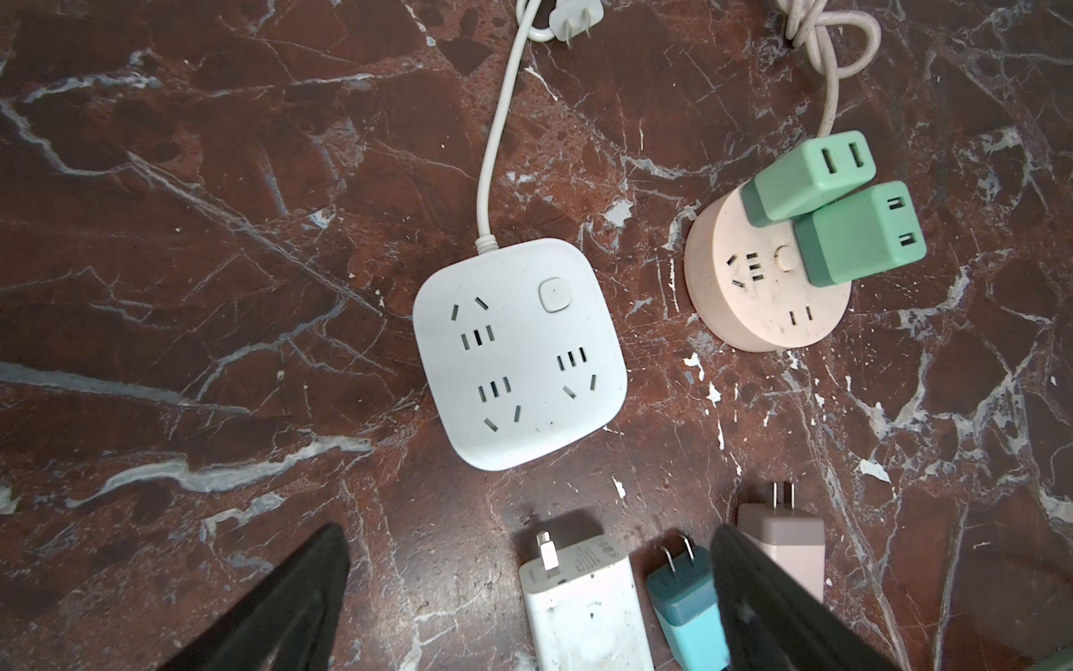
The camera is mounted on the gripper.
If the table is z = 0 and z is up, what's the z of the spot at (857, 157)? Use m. 0.072
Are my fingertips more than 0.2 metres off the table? nope
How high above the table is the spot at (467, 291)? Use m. 0.030
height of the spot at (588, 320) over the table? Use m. 0.030
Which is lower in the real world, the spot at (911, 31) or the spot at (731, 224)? spot at (911, 31)
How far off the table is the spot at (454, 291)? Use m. 0.030
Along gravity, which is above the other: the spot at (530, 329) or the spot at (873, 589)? spot at (530, 329)
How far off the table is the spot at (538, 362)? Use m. 0.030
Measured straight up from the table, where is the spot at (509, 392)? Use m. 0.030
